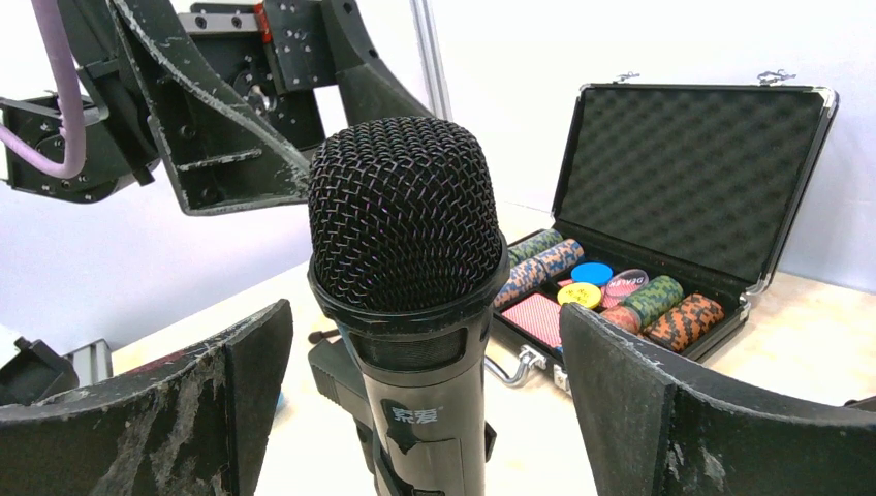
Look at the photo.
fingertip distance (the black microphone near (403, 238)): 2.5 inches.
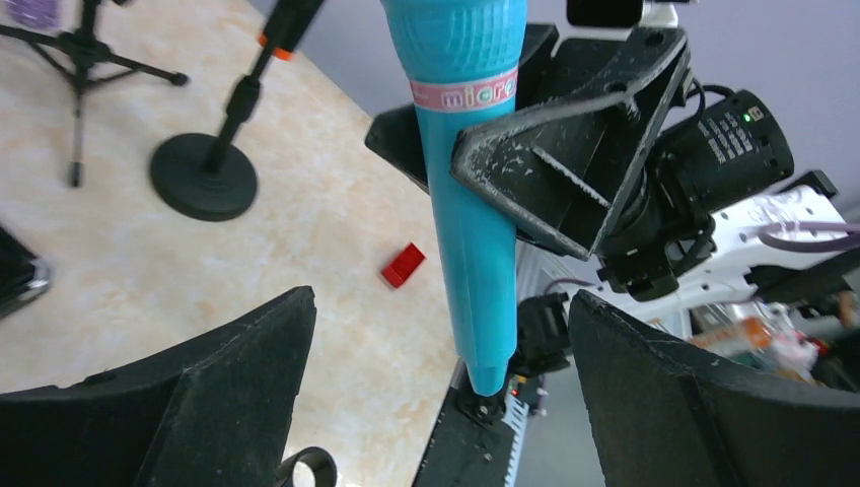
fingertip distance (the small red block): 17.1 inches.
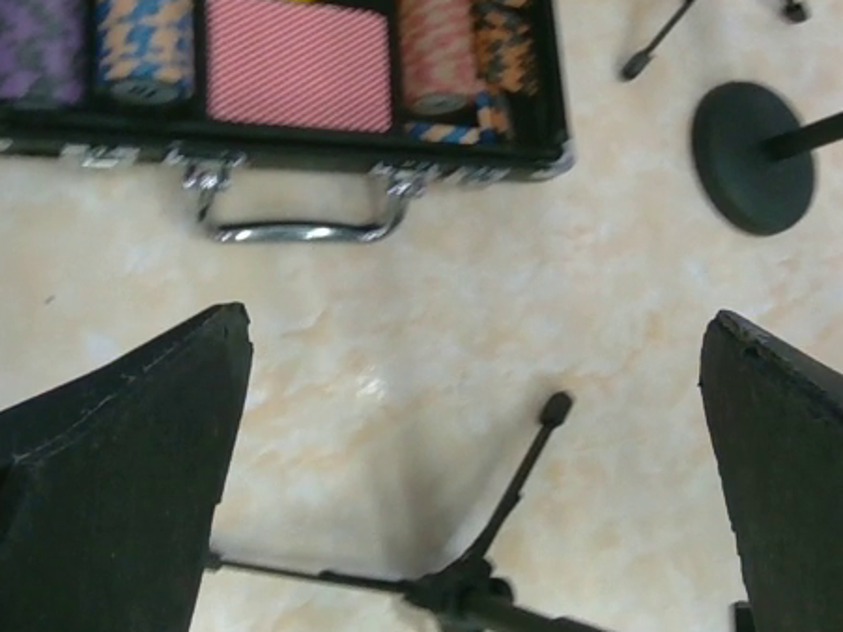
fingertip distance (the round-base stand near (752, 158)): 17.6 inches.
